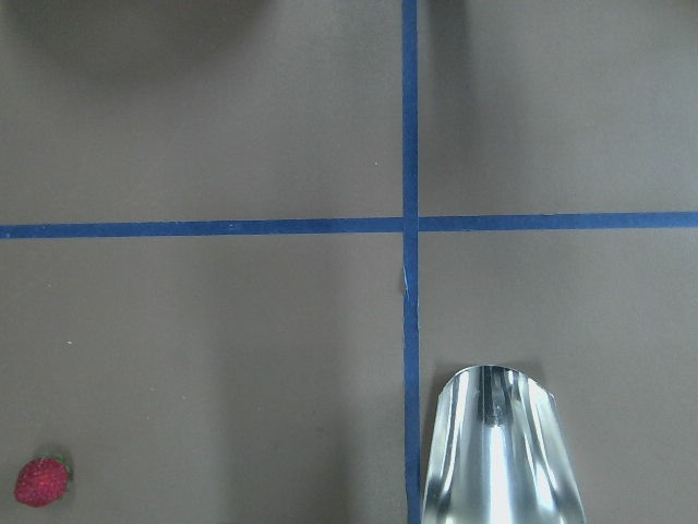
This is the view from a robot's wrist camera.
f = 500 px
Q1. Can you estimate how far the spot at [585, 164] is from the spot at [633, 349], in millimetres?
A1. 123 mm

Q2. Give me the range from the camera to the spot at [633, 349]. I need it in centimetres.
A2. 32.2 cm

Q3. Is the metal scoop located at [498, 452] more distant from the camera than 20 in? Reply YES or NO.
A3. NO

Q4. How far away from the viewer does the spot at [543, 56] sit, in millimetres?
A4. 326 mm

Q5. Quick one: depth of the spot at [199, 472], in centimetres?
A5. 34.8 cm

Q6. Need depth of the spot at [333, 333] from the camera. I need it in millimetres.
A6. 339 mm

